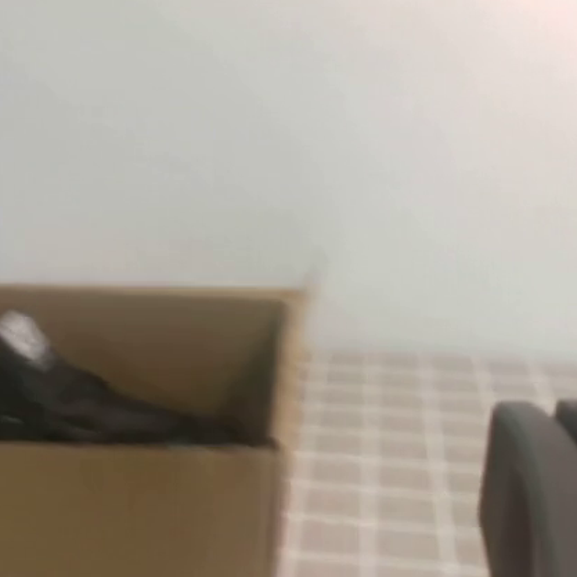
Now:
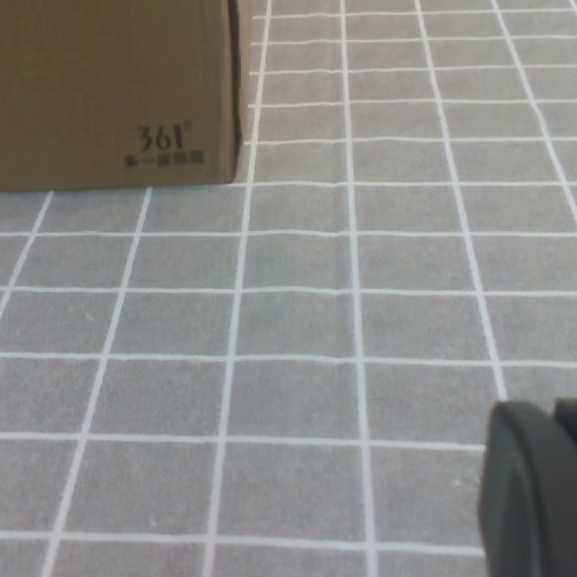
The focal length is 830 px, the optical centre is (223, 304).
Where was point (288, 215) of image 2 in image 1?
out of view
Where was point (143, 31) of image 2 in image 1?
[197, 521]
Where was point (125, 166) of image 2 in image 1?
out of view
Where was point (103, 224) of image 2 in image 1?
out of view
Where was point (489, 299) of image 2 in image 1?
out of view
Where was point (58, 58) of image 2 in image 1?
[124, 534]
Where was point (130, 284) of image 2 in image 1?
out of view
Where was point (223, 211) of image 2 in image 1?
out of view
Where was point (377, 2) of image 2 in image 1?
[396, 445]
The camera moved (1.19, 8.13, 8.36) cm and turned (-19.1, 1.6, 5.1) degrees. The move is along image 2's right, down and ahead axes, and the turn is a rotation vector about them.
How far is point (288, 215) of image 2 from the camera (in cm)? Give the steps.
Same point in image 1: out of view, so can't triangulate
Depth ≈ 37.8 cm
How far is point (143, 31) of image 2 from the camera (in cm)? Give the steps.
Same point in image 1: (197, 521)
Lens distortion: small
Corrected for the turn = (197, 521) rotated by (19.1, -1.6, -5.1) degrees = (181, 242)
Parallax in y = 242 - 31 = 211 px
Pixels from centre = 242 - 304 = -62 px
Depth = (focal length * move down - pixels from centre * move ahead) / parallax = (830 * 8.13 - (-62) * 8.36) / 211 = (6747.9 - (-518.32)) / 211 = 7266.22 / 211 = 34.4 cm
